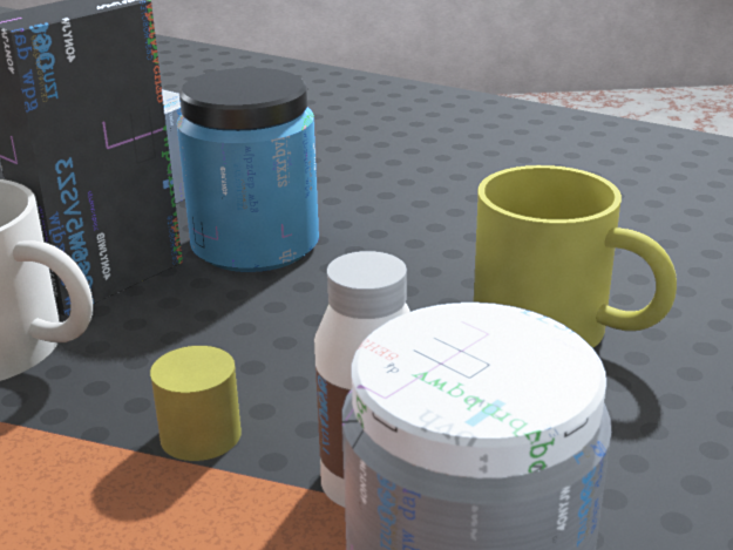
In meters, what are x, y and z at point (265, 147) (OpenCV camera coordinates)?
(-0.056, -0.071, 0.549)

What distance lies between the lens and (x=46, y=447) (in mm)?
445

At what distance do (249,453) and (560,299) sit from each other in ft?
0.554

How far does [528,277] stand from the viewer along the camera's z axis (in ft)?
1.584

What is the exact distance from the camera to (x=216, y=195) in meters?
0.563

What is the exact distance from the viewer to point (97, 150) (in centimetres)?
52.9

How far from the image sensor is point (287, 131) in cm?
55.5

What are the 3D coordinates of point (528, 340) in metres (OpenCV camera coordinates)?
(0.054, 0.022, 0.327)

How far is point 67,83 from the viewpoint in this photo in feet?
1.650

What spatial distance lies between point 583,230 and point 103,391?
0.803 ft

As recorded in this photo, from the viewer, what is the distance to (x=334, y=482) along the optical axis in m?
0.404

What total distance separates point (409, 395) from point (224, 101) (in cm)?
29.3

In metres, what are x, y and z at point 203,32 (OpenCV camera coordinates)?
(-0.454, -0.677, 2.778)

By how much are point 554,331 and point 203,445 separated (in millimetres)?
177

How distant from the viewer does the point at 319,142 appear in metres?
0.778

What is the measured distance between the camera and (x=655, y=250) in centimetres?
46.8

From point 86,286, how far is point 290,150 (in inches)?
5.74
